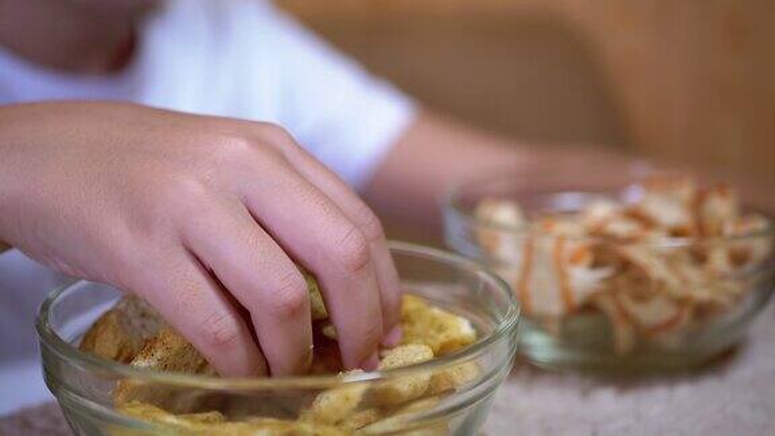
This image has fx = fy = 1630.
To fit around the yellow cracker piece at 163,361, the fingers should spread 3 cm.
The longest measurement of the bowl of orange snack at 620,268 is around 13 cm.
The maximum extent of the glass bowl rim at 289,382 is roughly 14 cm.
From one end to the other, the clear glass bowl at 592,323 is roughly 12 cm.
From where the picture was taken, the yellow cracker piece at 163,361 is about 50 cm away.
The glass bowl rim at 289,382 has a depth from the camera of 46 cm.
